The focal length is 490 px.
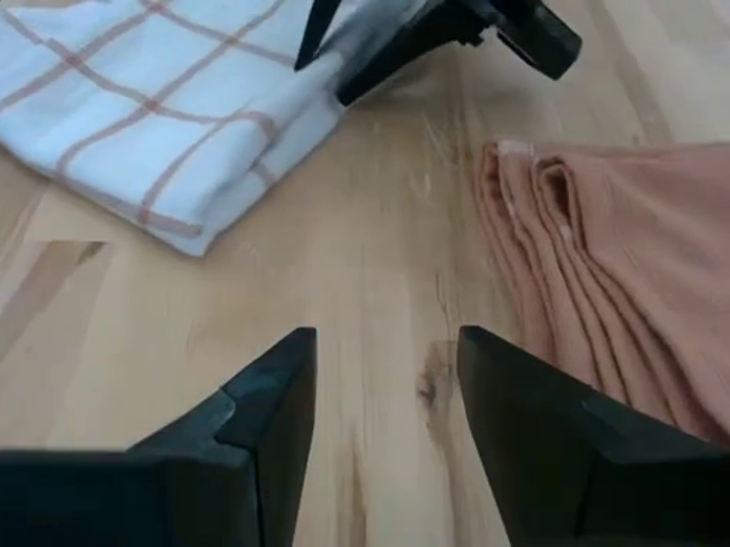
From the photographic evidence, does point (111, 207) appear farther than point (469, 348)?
Yes

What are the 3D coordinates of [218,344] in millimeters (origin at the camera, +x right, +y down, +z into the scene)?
(-58, 28, 193)

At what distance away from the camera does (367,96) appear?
0.281 metres

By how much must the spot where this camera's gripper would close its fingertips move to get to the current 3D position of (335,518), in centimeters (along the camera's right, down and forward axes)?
(-1.5, 6.2, 5.0)

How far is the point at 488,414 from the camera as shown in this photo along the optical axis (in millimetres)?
90

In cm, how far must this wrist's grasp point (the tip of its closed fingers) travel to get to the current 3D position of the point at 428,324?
9.3

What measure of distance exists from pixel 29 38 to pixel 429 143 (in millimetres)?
242

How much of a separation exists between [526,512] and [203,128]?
0.230 meters

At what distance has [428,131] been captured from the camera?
26.5cm

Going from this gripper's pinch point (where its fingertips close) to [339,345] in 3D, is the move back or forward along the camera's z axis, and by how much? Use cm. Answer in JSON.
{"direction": "forward", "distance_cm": 8.4}

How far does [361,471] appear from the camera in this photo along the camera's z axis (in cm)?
16.8

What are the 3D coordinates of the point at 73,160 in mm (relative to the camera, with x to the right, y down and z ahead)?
(-142, -55, 231)

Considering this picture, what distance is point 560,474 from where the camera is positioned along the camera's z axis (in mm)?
69

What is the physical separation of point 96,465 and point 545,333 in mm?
190

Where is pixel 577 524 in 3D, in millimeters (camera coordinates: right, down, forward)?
(28, 33, 65)

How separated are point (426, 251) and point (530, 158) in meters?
0.082

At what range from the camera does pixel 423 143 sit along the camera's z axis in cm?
26.0

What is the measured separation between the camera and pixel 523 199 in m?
0.238

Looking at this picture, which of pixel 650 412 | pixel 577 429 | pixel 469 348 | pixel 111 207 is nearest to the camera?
pixel 577 429

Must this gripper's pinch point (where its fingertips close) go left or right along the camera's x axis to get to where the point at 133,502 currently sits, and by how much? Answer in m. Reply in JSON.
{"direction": "left", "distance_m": 0.022}

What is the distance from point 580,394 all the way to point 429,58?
27.2 centimetres

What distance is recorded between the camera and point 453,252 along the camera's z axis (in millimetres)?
221

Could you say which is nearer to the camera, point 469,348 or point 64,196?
point 469,348

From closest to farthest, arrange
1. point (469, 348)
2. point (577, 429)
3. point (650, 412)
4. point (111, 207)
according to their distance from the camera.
1. point (577, 429)
2. point (469, 348)
3. point (650, 412)
4. point (111, 207)

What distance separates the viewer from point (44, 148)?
237mm

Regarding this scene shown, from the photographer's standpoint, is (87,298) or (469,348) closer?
(469,348)

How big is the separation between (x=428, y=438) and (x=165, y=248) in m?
0.139
